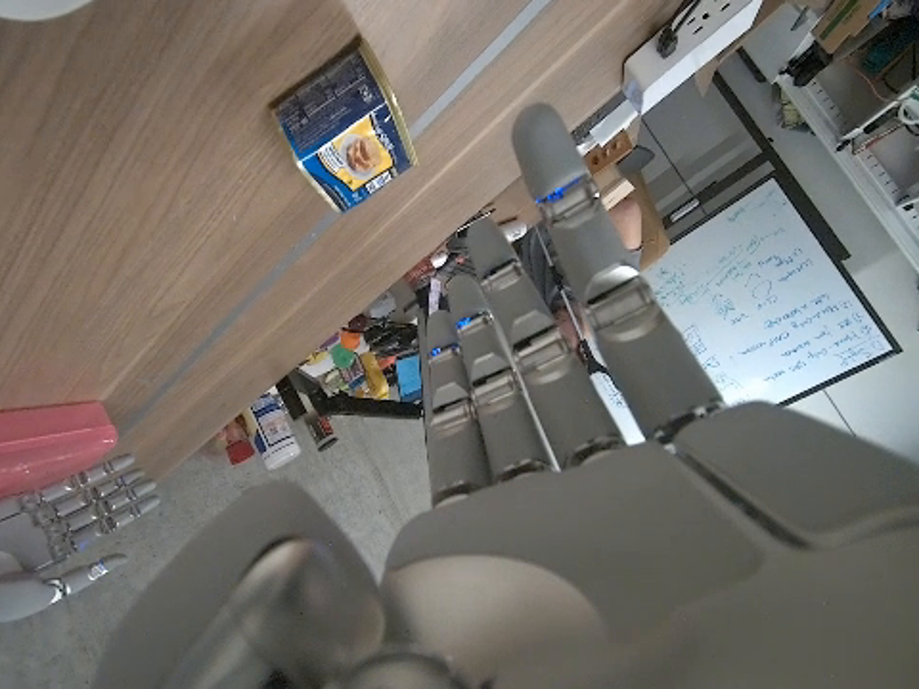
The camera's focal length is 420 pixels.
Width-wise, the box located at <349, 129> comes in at 7.9cm.
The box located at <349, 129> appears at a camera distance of 29.6cm.
